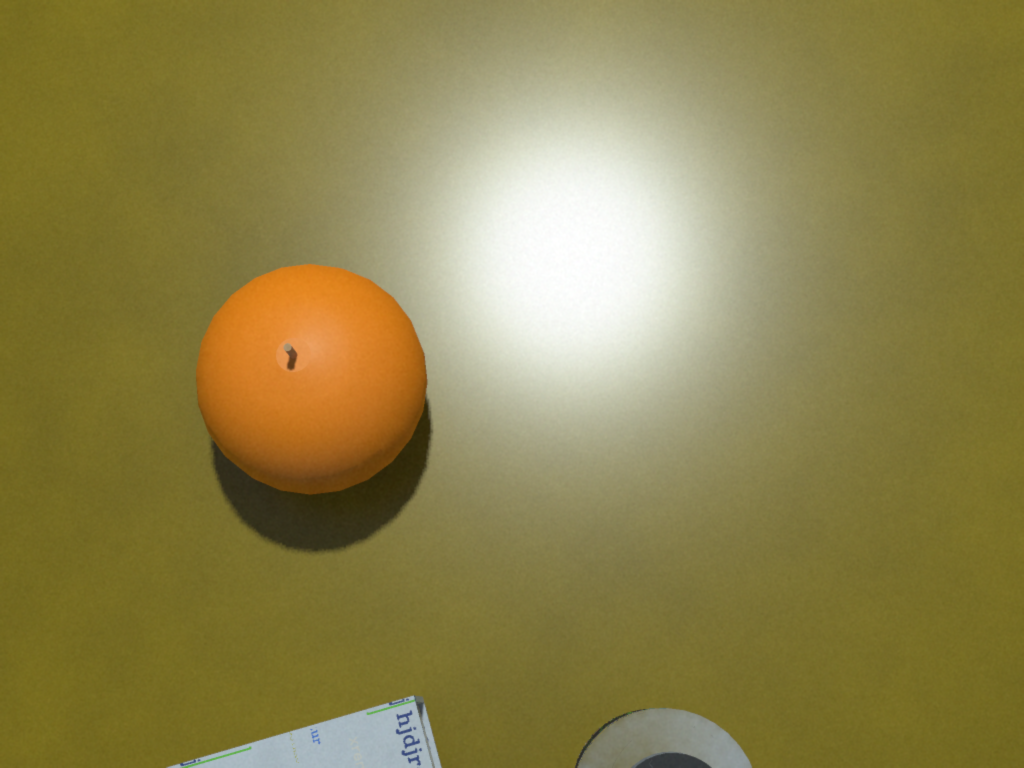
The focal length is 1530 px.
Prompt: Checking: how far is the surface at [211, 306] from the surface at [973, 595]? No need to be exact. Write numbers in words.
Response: twenty-eight centimetres

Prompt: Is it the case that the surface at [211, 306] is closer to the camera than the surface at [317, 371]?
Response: no

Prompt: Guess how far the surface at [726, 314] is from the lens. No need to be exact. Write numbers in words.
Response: fifty-four centimetres

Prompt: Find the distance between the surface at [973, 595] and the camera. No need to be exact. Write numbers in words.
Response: fifty-two centimetres

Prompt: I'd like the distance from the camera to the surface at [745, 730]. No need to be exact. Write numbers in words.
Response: fifty-one centimetres

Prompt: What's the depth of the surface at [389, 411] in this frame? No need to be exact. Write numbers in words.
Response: forty-eight centimetres

